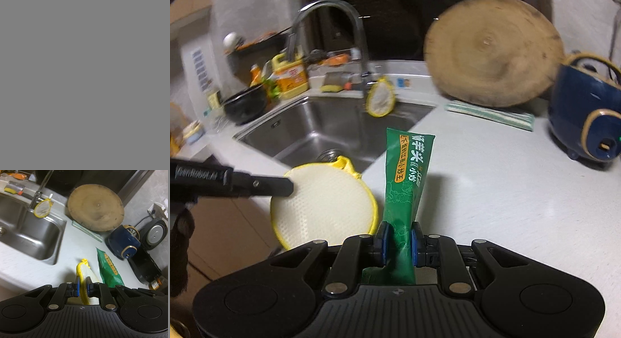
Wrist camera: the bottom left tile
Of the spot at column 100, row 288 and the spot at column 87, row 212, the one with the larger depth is the spot at column 87, row 212.
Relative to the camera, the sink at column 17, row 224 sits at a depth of 0.50 m.
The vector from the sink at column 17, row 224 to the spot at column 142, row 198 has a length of 0.93 m.
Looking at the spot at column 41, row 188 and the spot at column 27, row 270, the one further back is the spot at column 41, row 188.
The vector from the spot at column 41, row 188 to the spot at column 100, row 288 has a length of 0.57 m.
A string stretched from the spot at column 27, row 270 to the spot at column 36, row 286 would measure 0.05 m.
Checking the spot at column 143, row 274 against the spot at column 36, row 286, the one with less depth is the spot at column 36, row 286.
